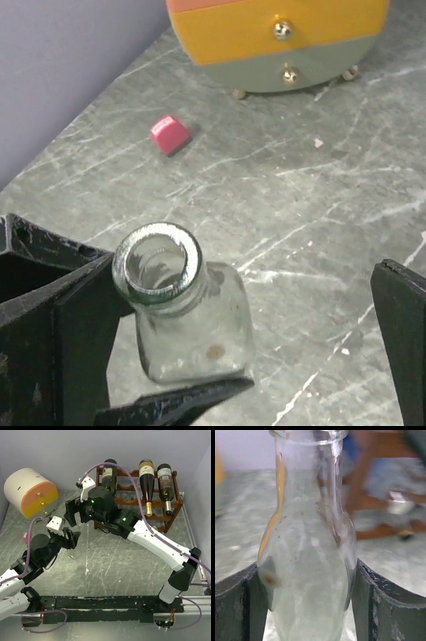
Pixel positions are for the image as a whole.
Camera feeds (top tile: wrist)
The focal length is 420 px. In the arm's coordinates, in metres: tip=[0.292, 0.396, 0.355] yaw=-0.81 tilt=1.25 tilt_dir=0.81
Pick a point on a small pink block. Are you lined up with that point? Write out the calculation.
Small pink block: pixel (169, 135)
Spot straight below the gripper: (315, 345)
Error right in the picture: about -0.175 m
Error up in the picture: about 0.263 m
Picture right, in the arm's axes = (cos(yaw), sin(yaw)) = (cos(-0.81), sin(-0.81)) = (0.689, -0.724)
Picture up, in the arm's axes = (-sin(yaw), cos(yaw)) = (0.724, 0.689)
Move = error right * picture right + error up * picture up = -0.175 * (0.689, -0.724) + 0.263 * (0.724, 0.689) = (0.070, 0.308) m
New position = tip + move = (0.292, 0.396) + (0.070, 0.308) = (0.362, 0.704) m
Length of the move = sqrt(0.070^2 + 0.308^2) = 0.316 m
Lined up (within 0.02 m)? 0.316 >= 0.02, so no
